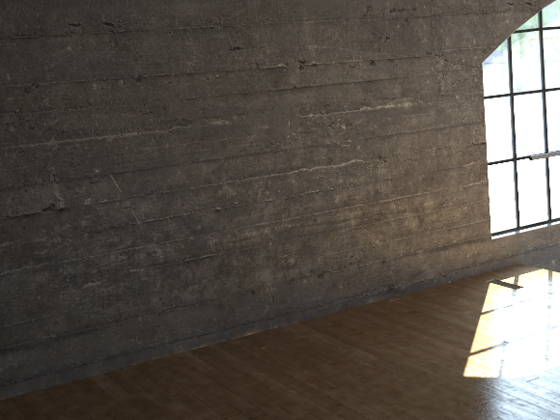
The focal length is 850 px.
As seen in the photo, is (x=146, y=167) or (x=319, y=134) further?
(x=319, y=134)

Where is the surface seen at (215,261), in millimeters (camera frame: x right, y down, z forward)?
(-348, 271, 4659)

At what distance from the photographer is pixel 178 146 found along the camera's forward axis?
14.6 ft

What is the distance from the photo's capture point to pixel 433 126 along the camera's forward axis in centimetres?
536

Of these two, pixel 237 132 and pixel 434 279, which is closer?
pixel 237 132

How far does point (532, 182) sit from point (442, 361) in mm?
18177

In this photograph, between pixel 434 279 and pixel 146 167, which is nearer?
pixel 146 167

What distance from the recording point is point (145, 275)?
4.45m

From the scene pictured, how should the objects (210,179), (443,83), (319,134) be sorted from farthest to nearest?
(443,83) > (319,134) > (210,179)

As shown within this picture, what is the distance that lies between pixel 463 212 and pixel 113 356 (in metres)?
2.45

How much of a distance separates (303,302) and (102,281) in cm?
124

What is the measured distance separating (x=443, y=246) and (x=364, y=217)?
0.67 m

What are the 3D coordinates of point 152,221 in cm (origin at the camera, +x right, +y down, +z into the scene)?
(-66, 6, 443)

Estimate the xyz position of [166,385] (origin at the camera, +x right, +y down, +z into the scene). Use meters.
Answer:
(-0.54, 0.83, 4.19)

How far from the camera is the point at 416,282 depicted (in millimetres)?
5436

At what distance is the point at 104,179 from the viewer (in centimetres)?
426

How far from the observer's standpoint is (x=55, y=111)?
13.4 feet

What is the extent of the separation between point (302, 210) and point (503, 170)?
17.8 m

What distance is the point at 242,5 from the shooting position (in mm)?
4546

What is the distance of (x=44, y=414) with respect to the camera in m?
3.94

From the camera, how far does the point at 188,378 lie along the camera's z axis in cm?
425

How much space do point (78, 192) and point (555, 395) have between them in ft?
7.78

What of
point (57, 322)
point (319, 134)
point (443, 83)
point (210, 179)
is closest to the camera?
point (57, 322)
